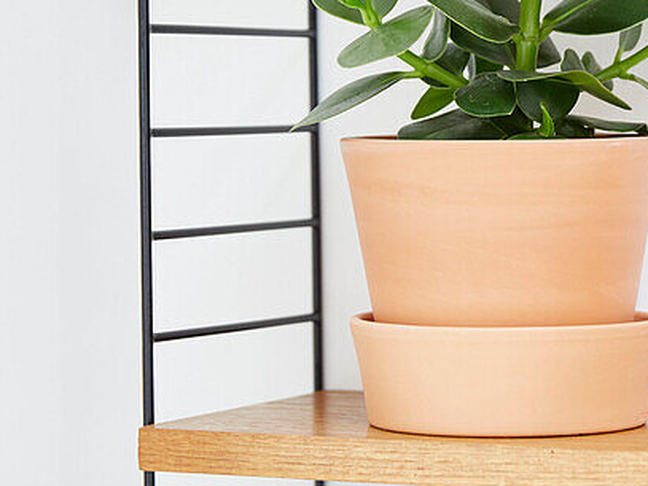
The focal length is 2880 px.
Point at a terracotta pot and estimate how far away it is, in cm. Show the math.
Pixel: (502, 228)
Endpoints: (359, 228), (645, 228)
Span in the image = 645 − 359 = 286 px
Actual span ≈ 12.5 cm
Depth = focal length × actual span ÷ span in the image = 2880 × 12.5 ÷ 286 = 125.9 cm
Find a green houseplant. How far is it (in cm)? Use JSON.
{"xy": [519, 67], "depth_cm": 128.0}
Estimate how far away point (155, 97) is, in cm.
148.3
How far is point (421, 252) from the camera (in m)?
1.251
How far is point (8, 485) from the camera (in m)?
1.524
